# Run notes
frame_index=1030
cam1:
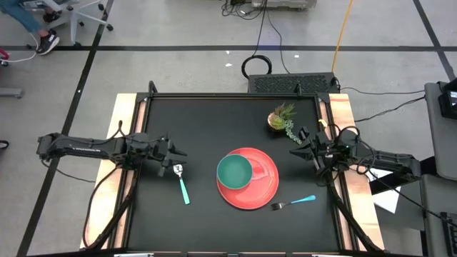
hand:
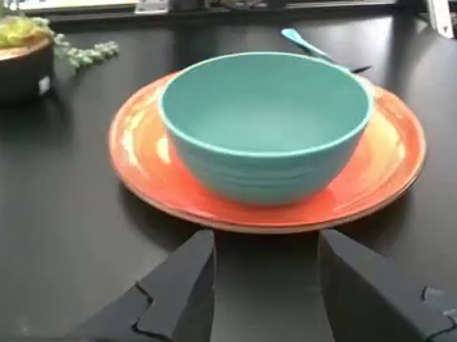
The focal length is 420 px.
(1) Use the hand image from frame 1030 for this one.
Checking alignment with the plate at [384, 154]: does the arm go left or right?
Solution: right
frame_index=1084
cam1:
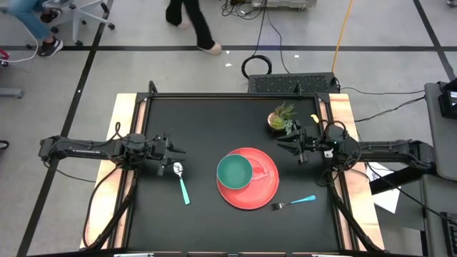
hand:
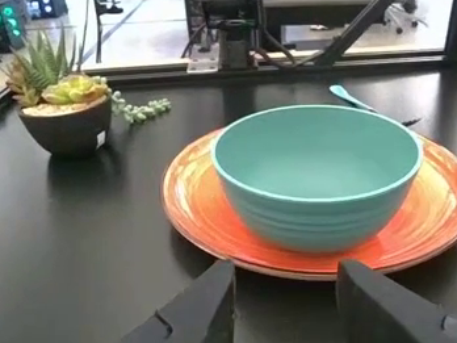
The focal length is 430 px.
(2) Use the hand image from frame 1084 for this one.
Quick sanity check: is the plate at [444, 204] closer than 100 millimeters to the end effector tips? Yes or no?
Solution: no
